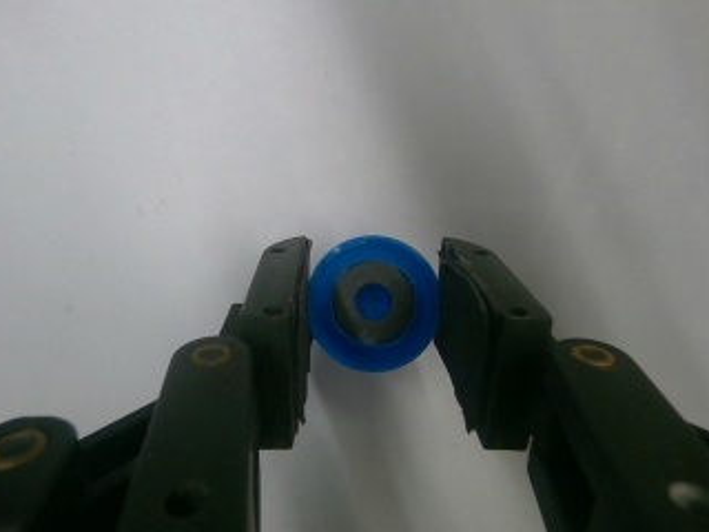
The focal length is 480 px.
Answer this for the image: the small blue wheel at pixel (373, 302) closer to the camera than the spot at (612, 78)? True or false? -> true
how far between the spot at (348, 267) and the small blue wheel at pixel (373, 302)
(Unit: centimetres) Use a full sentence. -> The straight-line distance between the spot at (348, 267) and the small blue wheel at pixel (373, 302) is 1 cm.
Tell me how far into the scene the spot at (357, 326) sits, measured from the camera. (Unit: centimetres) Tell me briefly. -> The spot at (357, 326) is at a depth of 10 cm.
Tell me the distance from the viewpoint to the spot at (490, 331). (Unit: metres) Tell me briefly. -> The spot at (490, 331) is at a depth of 0.08 m.
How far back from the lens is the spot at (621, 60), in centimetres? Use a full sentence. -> From where the picture was taken, the spot at (621, 60) is about 14 cm away.
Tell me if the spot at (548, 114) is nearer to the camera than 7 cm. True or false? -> false
